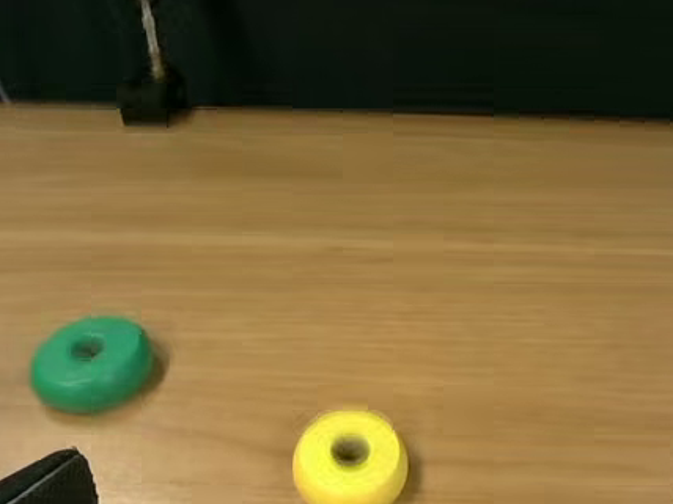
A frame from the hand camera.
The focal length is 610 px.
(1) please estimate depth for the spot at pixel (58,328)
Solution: 36.0 centimetres
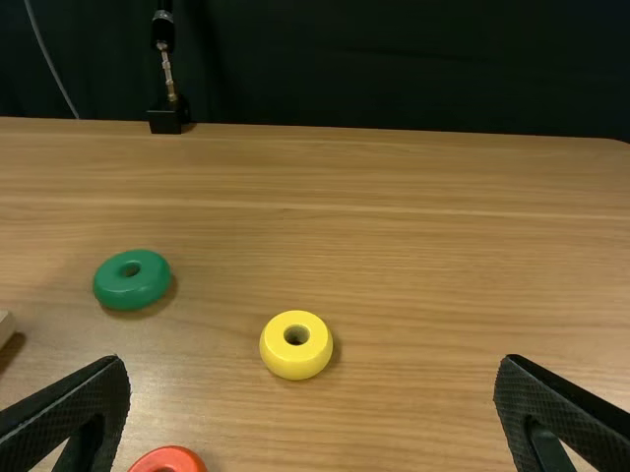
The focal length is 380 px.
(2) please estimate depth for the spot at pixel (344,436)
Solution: 22.1 centimetres
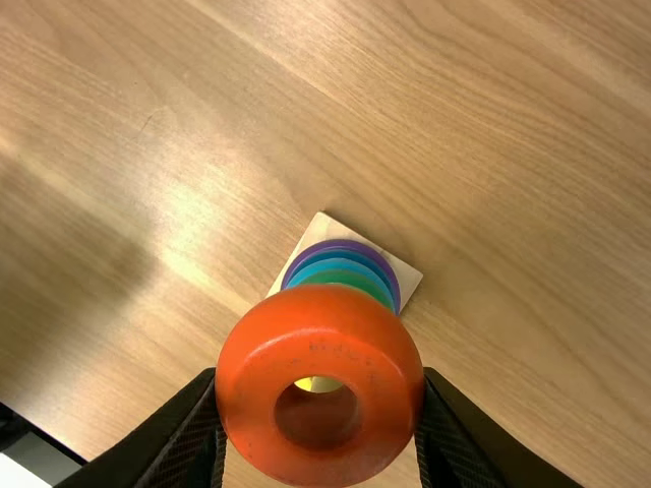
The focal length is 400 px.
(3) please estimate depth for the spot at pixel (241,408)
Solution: 8.4 centimetres
